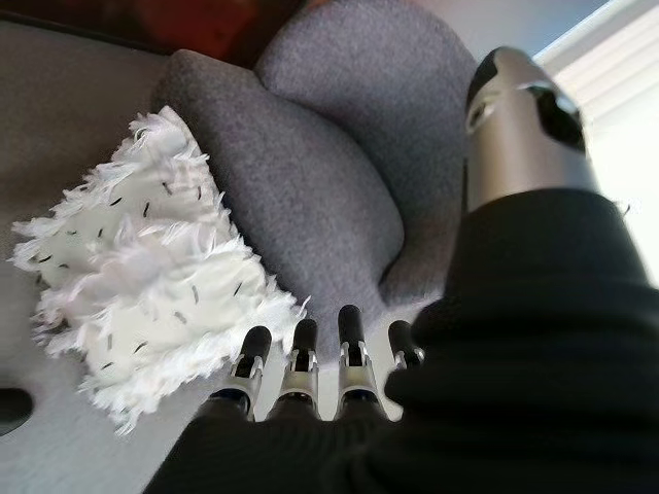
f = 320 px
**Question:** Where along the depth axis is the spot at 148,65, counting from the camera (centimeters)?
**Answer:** 106.0 centimeters

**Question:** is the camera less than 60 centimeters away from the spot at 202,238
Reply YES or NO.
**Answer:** YES

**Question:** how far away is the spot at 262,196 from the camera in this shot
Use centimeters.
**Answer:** 55.3 centimeters

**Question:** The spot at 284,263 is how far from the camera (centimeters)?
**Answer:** 54.2 centimeters

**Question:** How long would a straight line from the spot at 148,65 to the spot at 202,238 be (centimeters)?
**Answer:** 94.3 centimeters

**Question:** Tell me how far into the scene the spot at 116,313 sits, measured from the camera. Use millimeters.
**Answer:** 471 millimeters

